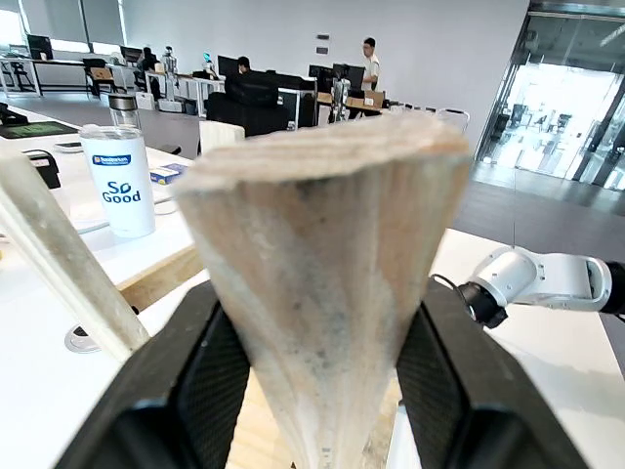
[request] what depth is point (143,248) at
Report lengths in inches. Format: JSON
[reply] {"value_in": 19.4}
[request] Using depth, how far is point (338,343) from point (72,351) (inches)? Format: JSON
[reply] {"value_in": 14.4}
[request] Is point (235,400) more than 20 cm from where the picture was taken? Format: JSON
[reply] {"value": false}
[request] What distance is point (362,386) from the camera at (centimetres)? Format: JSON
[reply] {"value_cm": 8.0}
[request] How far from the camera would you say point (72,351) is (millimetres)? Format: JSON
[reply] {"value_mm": 309}
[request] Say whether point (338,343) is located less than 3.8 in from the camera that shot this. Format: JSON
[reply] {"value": true}
